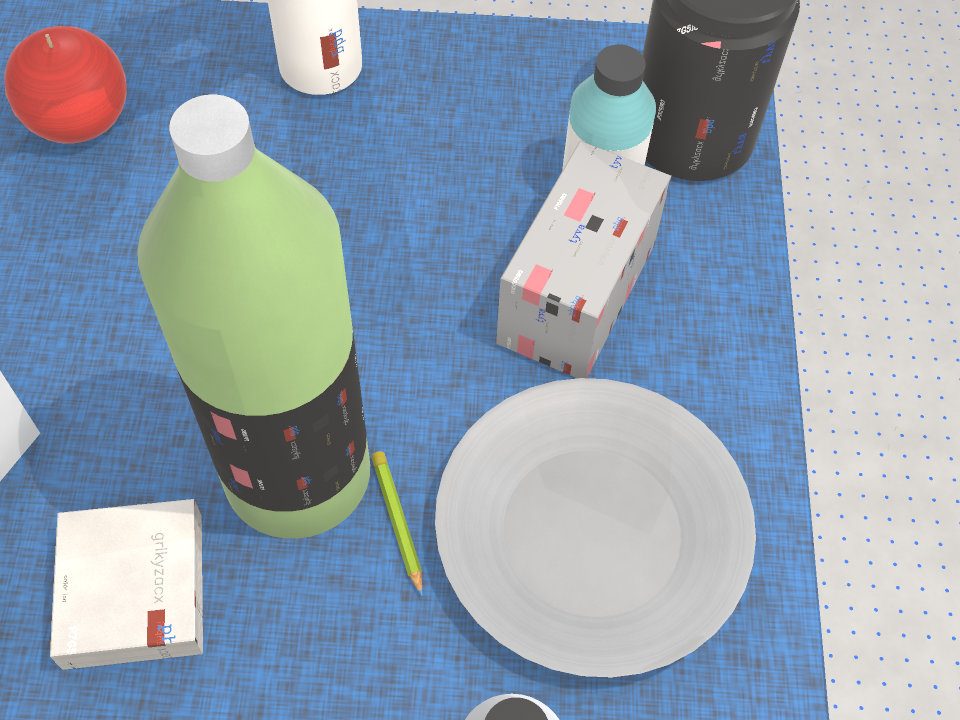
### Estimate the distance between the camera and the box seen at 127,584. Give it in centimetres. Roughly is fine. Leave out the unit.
67

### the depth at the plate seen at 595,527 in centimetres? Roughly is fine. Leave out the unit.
72

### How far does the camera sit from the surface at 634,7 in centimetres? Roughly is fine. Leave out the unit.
197

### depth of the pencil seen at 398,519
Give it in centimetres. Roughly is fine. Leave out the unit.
71

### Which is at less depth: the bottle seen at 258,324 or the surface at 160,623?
bottle seen at 258,324

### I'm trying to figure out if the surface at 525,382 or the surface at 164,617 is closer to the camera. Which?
surface at 164,617

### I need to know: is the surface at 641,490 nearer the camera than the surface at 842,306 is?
yes

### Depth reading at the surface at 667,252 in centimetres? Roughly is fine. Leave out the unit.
82

